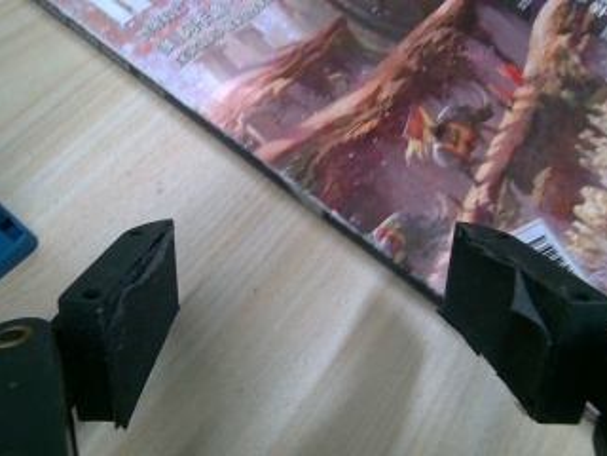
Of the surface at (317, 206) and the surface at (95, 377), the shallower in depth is the surface at (95, 377).
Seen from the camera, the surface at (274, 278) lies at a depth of 0.115 m.
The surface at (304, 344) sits 0.109 m from the camera.
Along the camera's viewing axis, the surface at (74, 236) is 0.112 m out.
